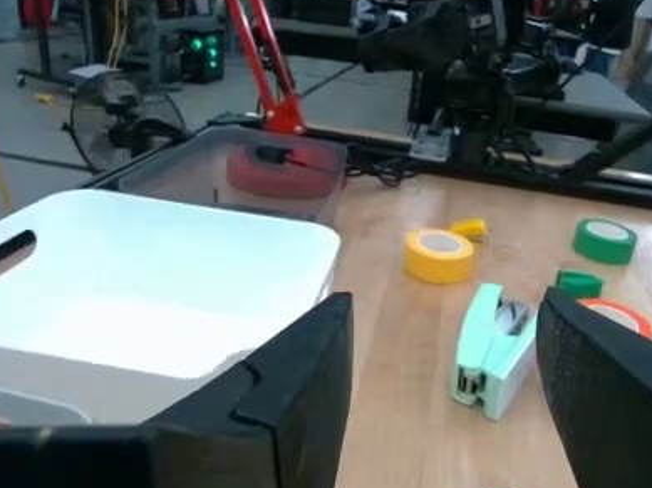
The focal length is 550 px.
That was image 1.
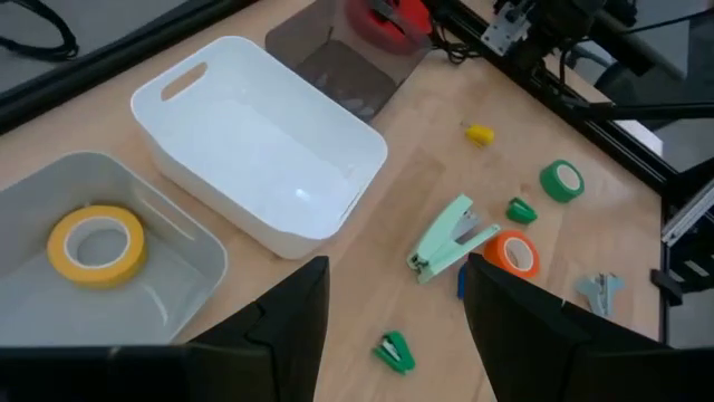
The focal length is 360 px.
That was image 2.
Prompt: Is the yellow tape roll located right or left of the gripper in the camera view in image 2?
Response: left

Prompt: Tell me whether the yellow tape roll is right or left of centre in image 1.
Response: right

